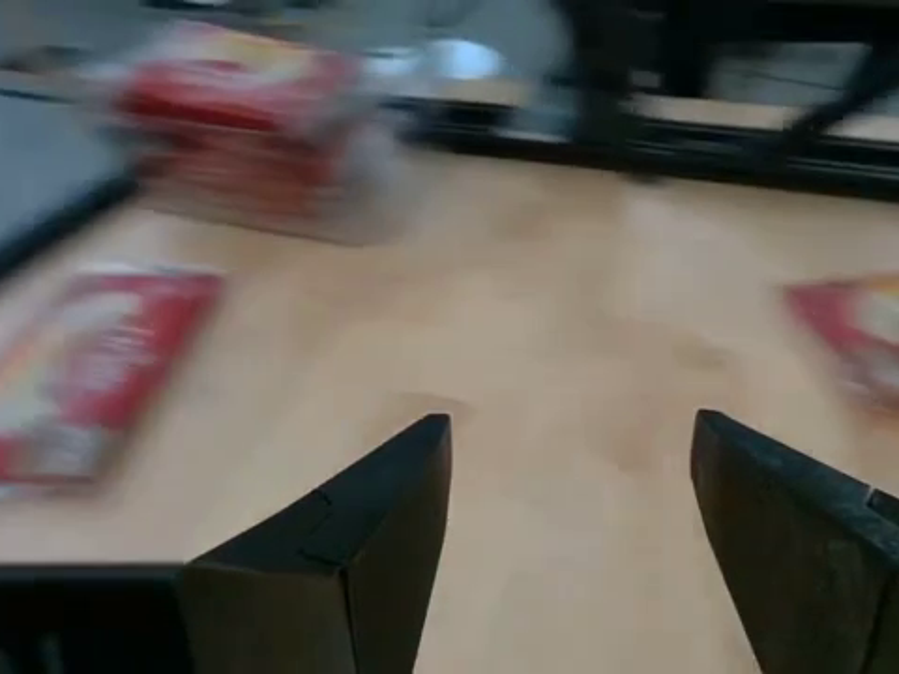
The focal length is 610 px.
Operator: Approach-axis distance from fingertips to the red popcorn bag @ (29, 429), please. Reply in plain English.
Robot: It's 7.3 inches.
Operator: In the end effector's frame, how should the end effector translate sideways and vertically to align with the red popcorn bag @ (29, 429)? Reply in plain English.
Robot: Move the gripper 10.6 inches left and 3.8 inches down.
